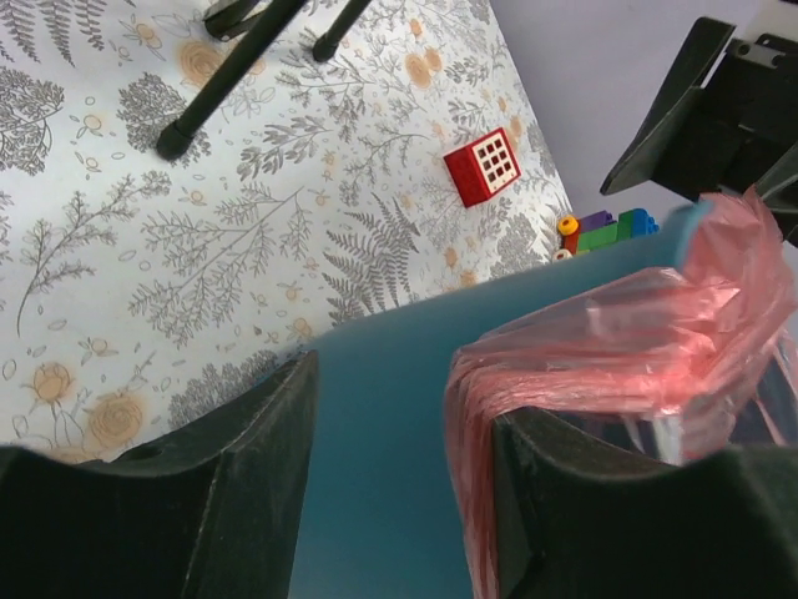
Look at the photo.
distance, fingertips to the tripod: 308 mm
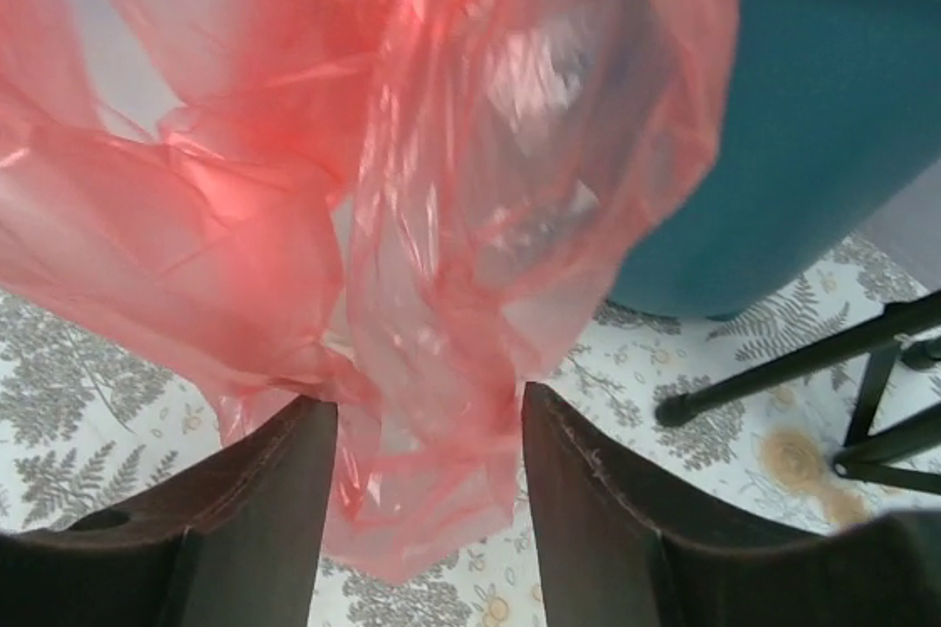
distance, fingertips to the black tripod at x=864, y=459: 331 mm
